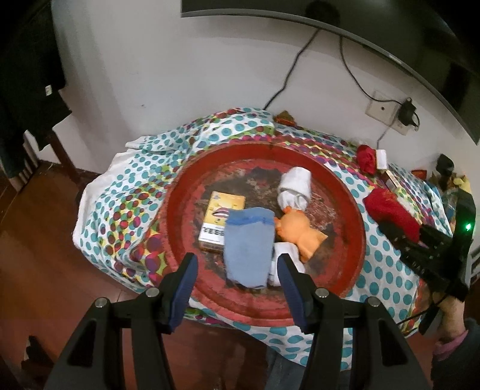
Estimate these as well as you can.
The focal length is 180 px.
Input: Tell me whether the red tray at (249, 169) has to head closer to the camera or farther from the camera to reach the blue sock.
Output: Closer
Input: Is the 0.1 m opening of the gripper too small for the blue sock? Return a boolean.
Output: False
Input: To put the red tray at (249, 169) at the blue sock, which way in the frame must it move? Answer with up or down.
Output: Down
